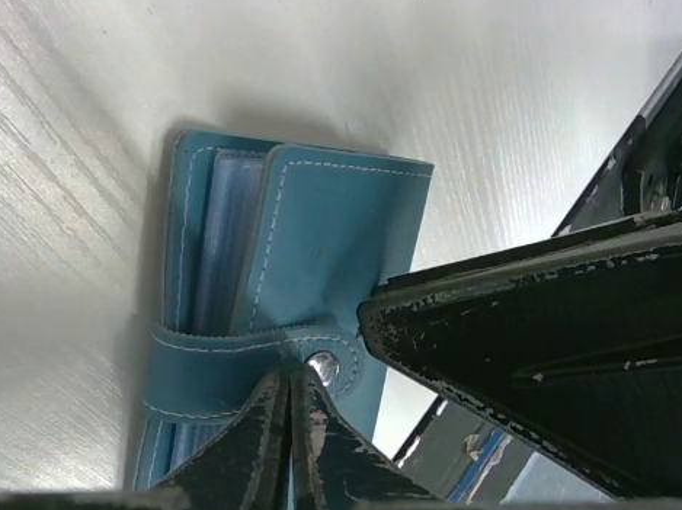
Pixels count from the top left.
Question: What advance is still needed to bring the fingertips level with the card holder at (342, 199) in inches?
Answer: 1.2 in.

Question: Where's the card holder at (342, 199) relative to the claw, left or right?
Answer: Right, as far as I can tell.

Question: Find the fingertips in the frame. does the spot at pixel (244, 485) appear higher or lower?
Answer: In the frame, the spot at pixel (244, 485) appears lower than the fingertips.

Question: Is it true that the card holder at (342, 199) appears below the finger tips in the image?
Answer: No.

